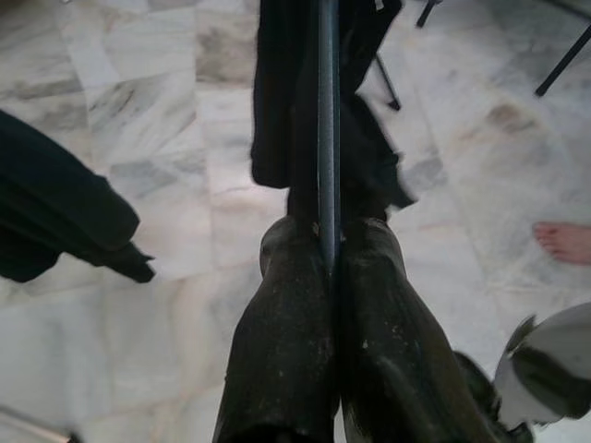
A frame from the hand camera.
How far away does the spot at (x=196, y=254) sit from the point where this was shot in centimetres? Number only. 86.9
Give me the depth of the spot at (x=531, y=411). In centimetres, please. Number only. 40.9
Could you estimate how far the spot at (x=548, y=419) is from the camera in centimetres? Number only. 39.5
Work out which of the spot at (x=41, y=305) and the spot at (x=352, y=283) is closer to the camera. spot at (x=352, y=283)
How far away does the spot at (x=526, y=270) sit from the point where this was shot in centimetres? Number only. 80.4
